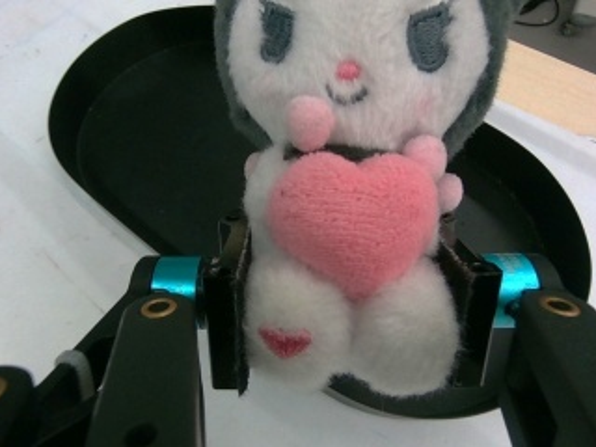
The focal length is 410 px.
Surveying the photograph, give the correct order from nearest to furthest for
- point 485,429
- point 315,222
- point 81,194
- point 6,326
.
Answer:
point 315,222
point 485,429
point 6,326
point 81,194

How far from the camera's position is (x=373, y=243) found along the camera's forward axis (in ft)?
0.229

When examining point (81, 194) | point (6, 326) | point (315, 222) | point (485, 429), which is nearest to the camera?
point (315, 222)

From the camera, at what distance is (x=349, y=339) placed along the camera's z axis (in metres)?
0.074

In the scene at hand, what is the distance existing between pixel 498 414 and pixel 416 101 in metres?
0.159

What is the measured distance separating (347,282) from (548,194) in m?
0.172

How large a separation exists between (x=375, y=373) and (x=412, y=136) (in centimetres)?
4.4

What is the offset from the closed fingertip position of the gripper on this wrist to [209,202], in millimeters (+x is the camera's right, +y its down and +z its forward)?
(-56, -18, 113)

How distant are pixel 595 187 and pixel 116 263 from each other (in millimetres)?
264

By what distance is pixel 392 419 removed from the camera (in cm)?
17.5

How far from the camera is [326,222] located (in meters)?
0.069

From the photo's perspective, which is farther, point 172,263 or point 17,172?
point 17,172

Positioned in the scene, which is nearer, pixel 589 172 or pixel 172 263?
pixel 172 263

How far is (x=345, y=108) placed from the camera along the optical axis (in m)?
0.074

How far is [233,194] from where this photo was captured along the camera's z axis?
22.8 centimetres

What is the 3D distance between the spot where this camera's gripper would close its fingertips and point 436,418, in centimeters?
10.3

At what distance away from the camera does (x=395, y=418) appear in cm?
16.9

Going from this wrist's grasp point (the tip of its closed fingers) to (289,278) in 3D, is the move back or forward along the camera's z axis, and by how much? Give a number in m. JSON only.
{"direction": "back", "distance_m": 0.039}

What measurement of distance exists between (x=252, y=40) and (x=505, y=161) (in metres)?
0.182

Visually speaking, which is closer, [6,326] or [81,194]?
[6,326]

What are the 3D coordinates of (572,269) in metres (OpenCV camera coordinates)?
(0.122, 0.020, 0.181)

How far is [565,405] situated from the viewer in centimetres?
5.4

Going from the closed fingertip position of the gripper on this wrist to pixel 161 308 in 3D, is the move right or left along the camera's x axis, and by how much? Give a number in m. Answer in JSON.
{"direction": "left", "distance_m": 0.030}

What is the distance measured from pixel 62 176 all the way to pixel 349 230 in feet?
0.743

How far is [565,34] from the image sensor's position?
123.2 centimetres

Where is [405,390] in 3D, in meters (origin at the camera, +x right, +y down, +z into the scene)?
(0.020, 0.031, 0.076)

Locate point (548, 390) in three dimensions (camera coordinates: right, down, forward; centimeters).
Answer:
(3.6, 2.4, 5.9)
